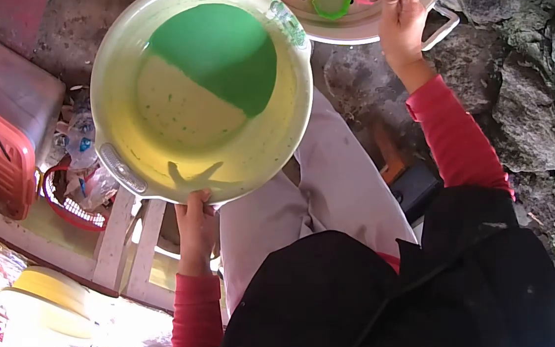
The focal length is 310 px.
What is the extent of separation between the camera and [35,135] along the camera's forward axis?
704 mm

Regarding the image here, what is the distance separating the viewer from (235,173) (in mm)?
461

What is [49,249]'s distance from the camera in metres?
0.594

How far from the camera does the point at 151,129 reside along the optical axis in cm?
45.5

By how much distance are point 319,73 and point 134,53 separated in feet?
2.497

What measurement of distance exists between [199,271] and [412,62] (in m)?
0.394

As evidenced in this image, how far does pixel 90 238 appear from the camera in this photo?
1.191m

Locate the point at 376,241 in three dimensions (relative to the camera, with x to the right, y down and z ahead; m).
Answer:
(0.156, 0.110, 0.457)

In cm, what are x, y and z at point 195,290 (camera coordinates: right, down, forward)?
(-11.5, 16.9, 40.0)

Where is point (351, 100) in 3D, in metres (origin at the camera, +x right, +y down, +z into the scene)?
(0.283, -0.274, 1.107)

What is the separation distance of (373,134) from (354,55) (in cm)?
31.5

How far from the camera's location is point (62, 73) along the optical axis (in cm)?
90.5

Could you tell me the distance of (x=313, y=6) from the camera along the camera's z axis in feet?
1.549

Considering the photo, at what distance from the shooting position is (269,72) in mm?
475

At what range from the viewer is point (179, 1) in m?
0.360

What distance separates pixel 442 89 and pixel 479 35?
1.681ft
